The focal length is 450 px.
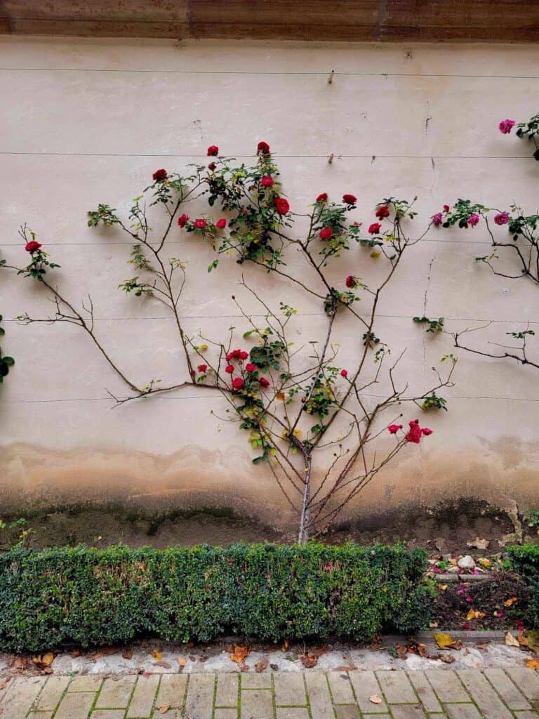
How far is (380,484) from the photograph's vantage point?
138 inches

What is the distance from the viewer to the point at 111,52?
343 centimetres

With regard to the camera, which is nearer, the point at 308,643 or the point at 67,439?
the point at 308,643

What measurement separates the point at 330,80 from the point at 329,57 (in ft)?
0.65

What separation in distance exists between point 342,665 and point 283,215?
2.97 metres

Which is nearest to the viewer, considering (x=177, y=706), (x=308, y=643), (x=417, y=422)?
(x=177, y=706)

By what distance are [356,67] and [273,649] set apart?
13.4ft

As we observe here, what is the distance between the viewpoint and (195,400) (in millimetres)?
3480

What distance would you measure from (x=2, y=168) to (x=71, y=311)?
1.20m

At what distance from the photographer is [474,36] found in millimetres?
3494

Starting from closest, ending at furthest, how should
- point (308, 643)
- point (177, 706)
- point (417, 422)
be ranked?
1. point (177, 706)
2. point (308, 643)
3. point (417, 422)

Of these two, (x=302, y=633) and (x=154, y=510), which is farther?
(x=154, y=510)

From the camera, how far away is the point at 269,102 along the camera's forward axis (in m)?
3.48

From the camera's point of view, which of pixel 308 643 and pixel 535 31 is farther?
pixel 535 31

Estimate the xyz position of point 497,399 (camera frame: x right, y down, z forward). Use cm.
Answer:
(180, 32, 352)

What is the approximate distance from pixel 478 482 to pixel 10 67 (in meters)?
4.83

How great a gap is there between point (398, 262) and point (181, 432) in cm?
215

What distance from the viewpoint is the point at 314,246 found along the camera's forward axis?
3510 millimetres

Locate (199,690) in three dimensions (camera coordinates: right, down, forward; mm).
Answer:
(-346, 1642, 2215)

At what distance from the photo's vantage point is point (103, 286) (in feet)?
11.3

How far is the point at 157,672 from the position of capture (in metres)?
2.34

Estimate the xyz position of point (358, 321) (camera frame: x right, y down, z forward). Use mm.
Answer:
(697, -300, 3506)

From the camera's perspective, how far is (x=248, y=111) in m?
3.47
